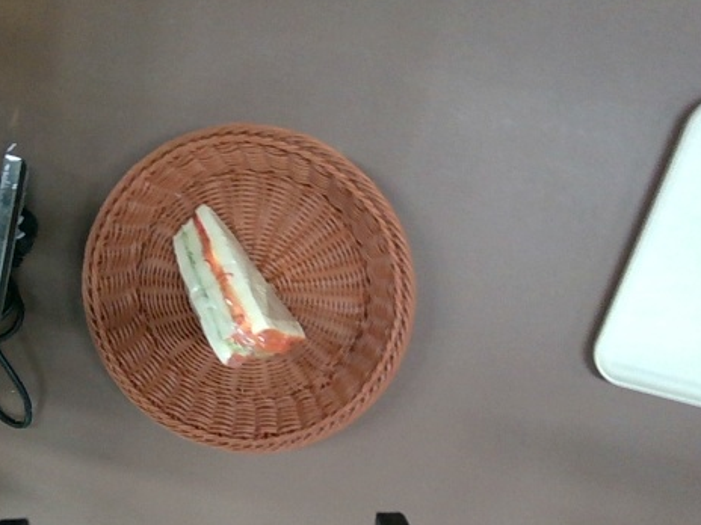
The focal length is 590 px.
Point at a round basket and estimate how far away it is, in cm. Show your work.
Position in the image: (307, 216)
Endpoints: (131, 170), (367, 406)
Size in the image = sqrt((367 - 131)^2 + (406 - 170)^2) = 334 px
True size: about 29.1 cm
Depth = focal length * true size / size in the image = 590 * 29.1 / 334 = 51.4 cm
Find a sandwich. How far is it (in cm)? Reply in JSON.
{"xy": [243, 320], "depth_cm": 44.7}
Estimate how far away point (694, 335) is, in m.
0.542
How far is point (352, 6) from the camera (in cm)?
49.5
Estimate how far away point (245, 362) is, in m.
0.573
